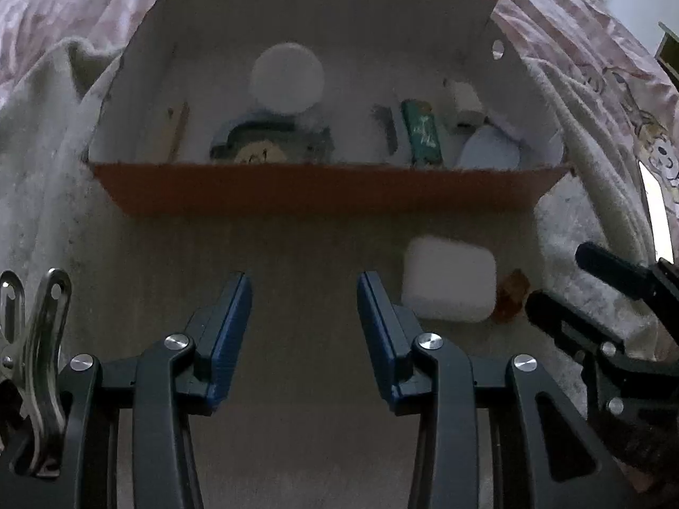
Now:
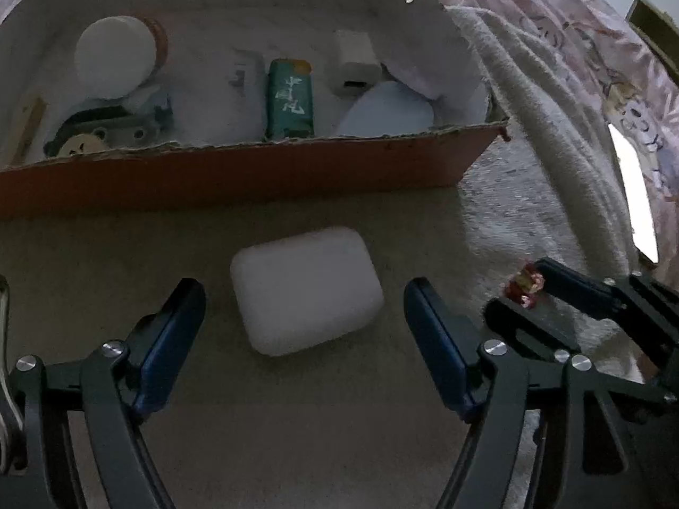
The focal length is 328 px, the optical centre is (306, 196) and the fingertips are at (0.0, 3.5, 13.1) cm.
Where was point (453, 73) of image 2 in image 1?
[531, 121]
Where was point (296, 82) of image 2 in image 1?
[426, 120]
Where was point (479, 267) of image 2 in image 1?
[549, 270]
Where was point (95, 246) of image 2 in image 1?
[267, 241]
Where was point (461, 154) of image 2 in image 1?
[542, 185]
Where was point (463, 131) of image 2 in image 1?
[549, 169]
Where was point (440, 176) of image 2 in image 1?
[526, 201]
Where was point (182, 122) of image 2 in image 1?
[338, 142]
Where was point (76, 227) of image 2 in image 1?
[246, 224]
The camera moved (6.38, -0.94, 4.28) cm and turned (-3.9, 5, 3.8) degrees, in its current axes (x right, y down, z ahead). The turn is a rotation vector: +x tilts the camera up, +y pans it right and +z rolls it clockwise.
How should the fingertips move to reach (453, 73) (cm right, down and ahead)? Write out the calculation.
In image 1: (531, 121)
Lens distortion: too large to triangulate
Depth ≈ 16.0 cm
Right of the camera ≈ 8.2 cm
Down from the camera ≈ -6.8 cm
Offset = (right, down, depth) - fingertips = (8.2, -6.8, 16.0) - (0.0, 3.5, 13.1) = (8.2, -10.3, 2.9) cm
Between the fingers? no
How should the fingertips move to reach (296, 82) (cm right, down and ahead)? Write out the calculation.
In image 1: (426, 120)
Lens distortion: too large to triangulate
Depth ≈ 16.7 cm
Right of the camera ≈ -0.5 cm
Down from the camera ≈ -6.0 cm
Offset = (right, down, depth) - fingertips = (-0.5, -6.0, 16.7) - (0.0, 3.5, 13.1) = (-0.5, -9.5, 3.6) cm
Between the fingers? no
